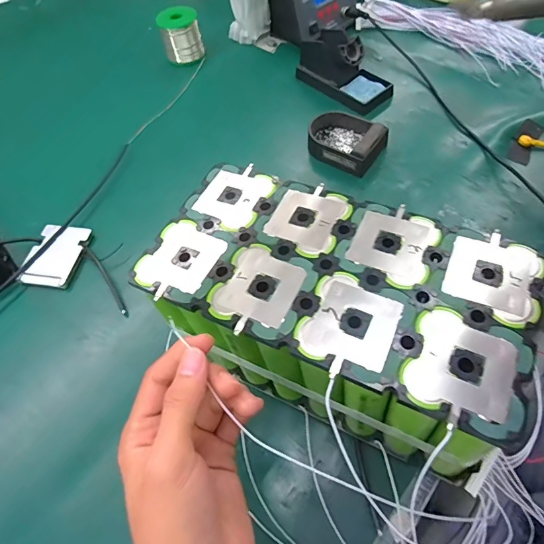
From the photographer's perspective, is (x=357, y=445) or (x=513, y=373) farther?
(x=357, y=445)

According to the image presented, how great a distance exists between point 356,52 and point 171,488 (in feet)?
1.946

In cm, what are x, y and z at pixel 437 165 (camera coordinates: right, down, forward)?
(22.1, -14.3, 52.5)

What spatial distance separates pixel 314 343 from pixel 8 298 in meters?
0.395

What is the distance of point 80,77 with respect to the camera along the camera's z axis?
0.742 metres

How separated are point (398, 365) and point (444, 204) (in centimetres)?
31.8

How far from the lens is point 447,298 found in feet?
0.875

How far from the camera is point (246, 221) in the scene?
32.5 cm

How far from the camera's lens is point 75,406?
41.4cm

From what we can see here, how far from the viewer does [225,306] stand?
0.937 ft

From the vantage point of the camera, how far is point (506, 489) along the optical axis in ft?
1.054

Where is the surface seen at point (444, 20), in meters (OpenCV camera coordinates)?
(0.304, -0.442, 0.672)

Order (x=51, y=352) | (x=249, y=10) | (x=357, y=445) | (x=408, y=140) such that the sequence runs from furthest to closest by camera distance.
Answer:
(x=249, y=10)
(x=408, y=140)
(x=51, y=352)
(x=357, y=445)

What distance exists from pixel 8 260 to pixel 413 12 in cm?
75.8

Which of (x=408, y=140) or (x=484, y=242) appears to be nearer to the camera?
(x=484, y=242)

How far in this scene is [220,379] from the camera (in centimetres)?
23.9

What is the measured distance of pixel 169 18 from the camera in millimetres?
660

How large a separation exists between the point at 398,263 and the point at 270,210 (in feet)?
0.361

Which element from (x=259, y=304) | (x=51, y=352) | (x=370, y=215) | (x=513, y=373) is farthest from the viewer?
(x=51, y=352)

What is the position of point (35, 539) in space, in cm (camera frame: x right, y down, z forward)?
(-19.8, 22.2, 36.6)

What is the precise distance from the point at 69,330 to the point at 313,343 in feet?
1.026

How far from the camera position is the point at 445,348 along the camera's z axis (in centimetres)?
24.9

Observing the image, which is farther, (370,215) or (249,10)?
(249,10)
